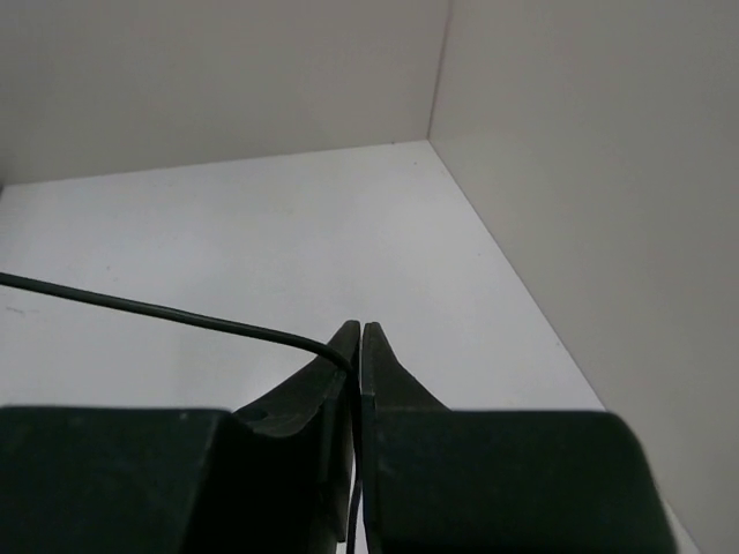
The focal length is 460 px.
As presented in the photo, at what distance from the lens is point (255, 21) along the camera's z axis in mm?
630

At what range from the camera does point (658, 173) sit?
1.264ft

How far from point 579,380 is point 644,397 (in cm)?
8.9

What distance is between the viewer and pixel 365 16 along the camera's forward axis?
67.0 cm

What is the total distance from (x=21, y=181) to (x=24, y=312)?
275 mm

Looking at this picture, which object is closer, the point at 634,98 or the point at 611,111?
the point at 634,98

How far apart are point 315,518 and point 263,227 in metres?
0.625

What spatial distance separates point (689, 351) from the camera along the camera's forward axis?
0.386 m

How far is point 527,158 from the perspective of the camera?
0.566 meters

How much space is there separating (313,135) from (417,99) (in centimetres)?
19.3

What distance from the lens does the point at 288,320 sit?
21.83 inches

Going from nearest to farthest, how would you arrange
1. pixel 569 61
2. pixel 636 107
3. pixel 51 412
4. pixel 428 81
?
pixel 51 412, pixel 636 107, pixel 569 61, pixel 428 81

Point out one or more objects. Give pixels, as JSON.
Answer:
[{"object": "thin black cord", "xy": [150, 308]}]

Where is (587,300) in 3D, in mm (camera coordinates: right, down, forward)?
(232, 30, 504)

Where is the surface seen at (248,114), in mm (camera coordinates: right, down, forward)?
(-210, -255, 724)

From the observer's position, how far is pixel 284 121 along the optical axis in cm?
75.1

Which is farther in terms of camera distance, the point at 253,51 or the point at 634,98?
the point at 253,51

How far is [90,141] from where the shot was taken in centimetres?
67.6
